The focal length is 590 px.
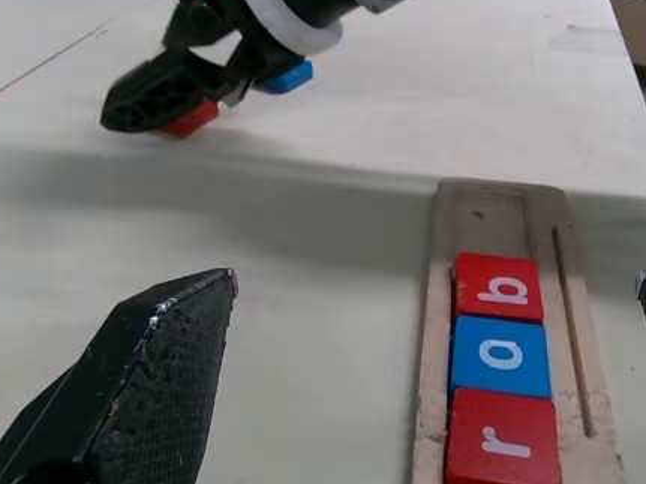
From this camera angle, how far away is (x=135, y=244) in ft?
0.833

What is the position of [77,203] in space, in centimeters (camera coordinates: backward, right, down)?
(-27.8, -11.0, -1.8)

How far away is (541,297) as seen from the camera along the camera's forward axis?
0.217 metres

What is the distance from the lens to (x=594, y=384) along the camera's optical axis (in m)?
0.186

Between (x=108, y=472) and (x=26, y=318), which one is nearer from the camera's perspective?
(x=108, y=472)

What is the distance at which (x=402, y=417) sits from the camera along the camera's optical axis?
0.185 m

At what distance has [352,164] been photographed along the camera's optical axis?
303mm

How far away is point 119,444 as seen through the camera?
0.064 metres

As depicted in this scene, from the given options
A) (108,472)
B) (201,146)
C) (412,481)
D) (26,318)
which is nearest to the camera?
(108,472)

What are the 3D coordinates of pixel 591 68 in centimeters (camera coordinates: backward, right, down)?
(-40.8, 19.3, -12.6)

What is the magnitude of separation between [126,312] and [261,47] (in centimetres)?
21.0

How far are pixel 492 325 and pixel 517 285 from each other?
2.4 cm

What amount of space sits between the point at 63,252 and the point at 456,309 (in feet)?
0.525

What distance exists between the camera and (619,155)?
0.312 metres

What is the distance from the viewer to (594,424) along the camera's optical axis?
173 mm

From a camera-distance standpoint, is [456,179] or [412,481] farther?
[456,179]

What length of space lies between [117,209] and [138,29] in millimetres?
234

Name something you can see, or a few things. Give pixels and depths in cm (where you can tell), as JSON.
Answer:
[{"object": "desk", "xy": [281, 259], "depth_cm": 24.5}, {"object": "red block", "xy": [191, 119], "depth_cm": 32.2}, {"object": "wooden tray", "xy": [522, 363], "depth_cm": 18.7}, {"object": "blue block", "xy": [287, 77]}]
